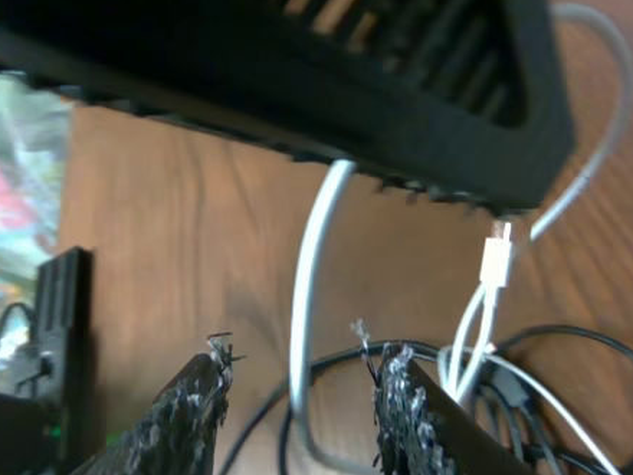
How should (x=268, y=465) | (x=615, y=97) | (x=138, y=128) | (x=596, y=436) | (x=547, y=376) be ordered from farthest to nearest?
(x=138, y=128), (x=615, y=97), (x=268, y=465), (x=547, y=376), (x=596, y=436)

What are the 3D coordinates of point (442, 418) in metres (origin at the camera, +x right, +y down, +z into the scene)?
(0.017, 0.025, 0.067)

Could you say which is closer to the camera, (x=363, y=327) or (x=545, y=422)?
(x=545, y=422)

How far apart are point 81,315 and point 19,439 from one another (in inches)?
5.43

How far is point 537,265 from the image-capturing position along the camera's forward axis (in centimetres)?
32.2

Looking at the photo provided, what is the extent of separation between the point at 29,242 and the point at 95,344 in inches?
27.25

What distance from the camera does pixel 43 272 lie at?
1.672 ft

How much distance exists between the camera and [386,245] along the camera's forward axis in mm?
375

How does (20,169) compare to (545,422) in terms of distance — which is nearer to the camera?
(545,422)

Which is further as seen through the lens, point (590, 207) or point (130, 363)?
point (130, 363)

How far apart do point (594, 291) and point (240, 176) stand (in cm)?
32.8

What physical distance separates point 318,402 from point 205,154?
0.32m

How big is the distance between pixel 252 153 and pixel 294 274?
0.16 meters

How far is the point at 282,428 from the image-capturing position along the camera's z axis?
336mm

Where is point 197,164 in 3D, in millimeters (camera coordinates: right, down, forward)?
(-136, -83, 525)

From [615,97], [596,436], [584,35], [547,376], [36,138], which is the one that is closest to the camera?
[596,436]

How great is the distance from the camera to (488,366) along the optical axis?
0.980ft

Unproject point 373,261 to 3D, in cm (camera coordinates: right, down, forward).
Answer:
(4.4, 1.8, 37.4)

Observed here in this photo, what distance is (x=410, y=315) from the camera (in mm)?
340

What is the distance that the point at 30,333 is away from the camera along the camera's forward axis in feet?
1.50

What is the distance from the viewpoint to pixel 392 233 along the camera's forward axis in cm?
37.8

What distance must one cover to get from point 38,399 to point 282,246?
0.25 meters

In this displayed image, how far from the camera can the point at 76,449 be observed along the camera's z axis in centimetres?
38.3
